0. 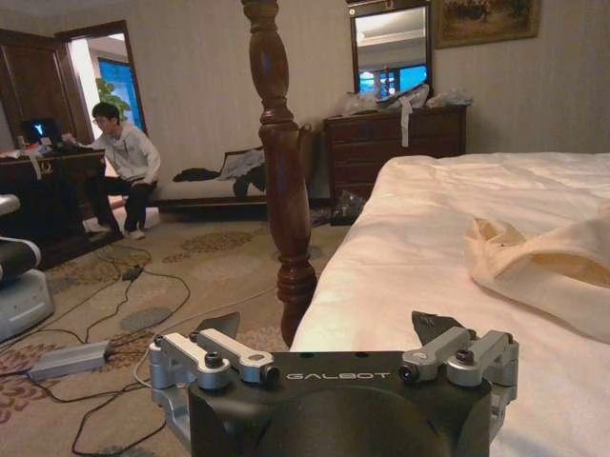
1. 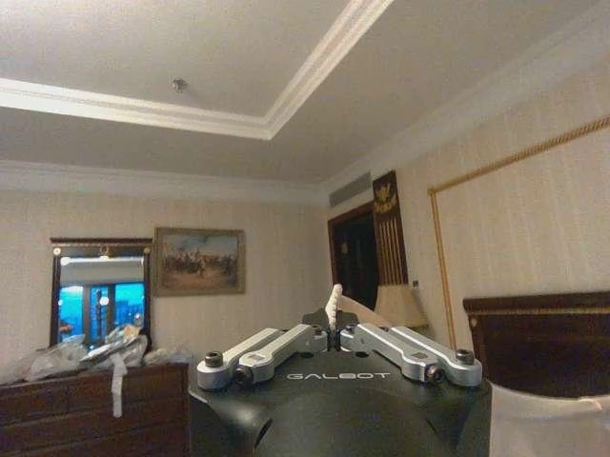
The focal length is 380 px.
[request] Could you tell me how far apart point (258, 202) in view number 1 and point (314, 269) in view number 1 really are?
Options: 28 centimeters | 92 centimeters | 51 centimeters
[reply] 92 centimeters
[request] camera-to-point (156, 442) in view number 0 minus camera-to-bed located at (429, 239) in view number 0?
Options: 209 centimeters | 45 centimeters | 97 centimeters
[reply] 45 centimeters
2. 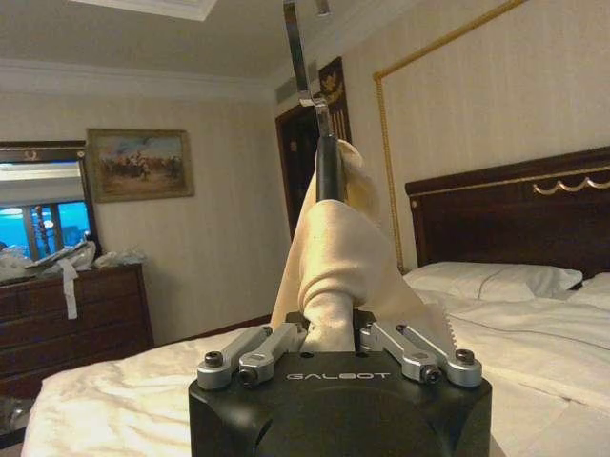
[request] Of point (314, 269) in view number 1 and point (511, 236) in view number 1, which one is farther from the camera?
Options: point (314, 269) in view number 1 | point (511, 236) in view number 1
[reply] point (314, 269) in view number 1
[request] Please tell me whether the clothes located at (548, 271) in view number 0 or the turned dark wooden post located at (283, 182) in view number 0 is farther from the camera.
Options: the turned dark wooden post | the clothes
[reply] the turned dark wooden post
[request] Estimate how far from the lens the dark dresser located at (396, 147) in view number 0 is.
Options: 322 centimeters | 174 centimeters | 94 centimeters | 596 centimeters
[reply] 322 centimeters
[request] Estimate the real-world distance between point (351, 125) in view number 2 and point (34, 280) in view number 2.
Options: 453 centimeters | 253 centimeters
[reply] 253 centimeters
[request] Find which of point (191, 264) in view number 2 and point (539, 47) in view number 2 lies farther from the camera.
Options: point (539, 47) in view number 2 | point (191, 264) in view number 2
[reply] point (191, 264) in view number 2
